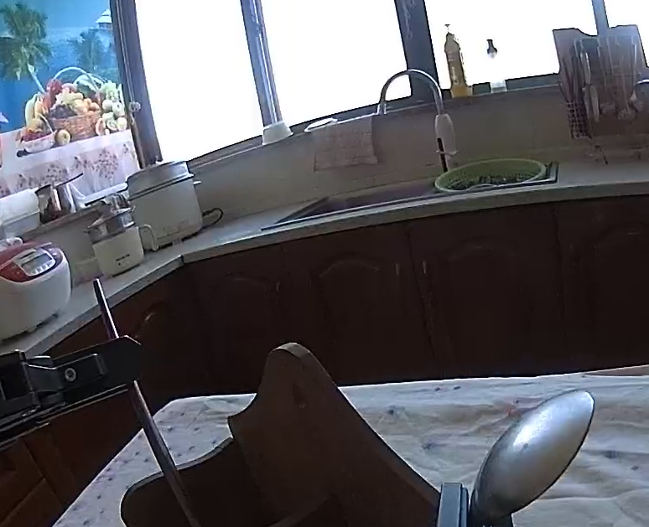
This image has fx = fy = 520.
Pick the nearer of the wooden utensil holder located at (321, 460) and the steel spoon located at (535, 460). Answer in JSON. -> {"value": "steel spoon"}
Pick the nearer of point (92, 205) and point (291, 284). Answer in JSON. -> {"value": "point (291, 284)"}
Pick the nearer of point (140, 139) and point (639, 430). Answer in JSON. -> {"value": "point (639, 430)"}
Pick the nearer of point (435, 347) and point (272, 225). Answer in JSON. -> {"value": "point (435, 347)"}
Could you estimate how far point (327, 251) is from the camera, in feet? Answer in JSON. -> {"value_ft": 4.4}
